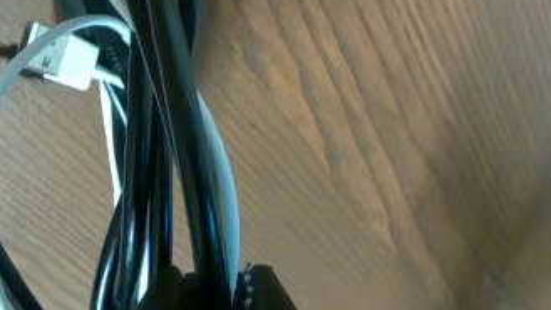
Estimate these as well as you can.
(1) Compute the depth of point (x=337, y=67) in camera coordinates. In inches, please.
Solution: 11.4 in
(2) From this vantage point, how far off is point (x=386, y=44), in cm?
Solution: 29.8 cm
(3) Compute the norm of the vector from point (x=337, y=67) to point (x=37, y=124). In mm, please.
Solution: 153 mm
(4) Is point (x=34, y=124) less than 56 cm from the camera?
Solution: Yes
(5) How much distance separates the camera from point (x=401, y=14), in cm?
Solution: 29.3 cm
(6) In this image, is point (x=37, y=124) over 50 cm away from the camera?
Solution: No
